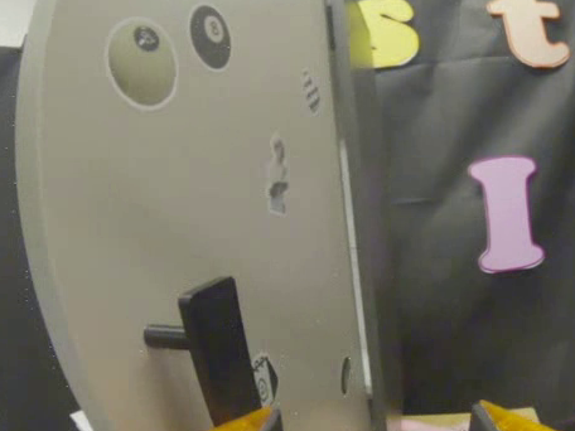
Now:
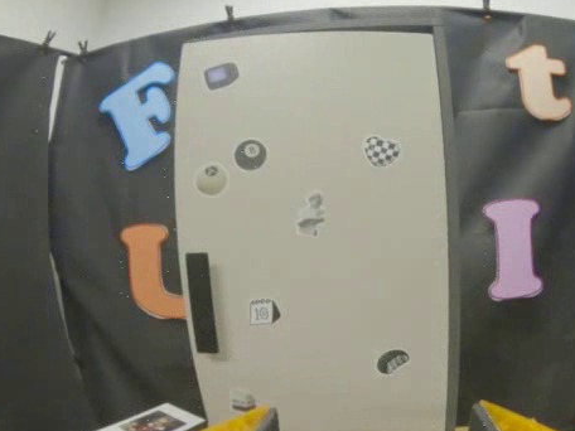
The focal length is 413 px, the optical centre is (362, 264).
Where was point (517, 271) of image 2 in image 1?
[512, 239]
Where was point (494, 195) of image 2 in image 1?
[482, 153]
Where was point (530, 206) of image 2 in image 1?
[524, 164]
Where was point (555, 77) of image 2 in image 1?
[547, 21]
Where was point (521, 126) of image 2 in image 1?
[510, 76]
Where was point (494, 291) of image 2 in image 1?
[486, 262]
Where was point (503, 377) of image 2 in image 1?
[499, 361]
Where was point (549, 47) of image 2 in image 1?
out of view
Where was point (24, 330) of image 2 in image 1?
[22, 318]
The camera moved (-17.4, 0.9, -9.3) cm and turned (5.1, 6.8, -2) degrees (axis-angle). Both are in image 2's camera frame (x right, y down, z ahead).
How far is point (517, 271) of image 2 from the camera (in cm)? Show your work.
Match in image 1: (512, 239)
Lens distortion: too large to triangulate
Estimated depth ≈ 107.6 cm
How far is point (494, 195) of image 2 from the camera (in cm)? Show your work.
Match in image 1: (482, 153)
Lens distortion: too large to triangulate
Estimated depth ≈ 106.6 cm
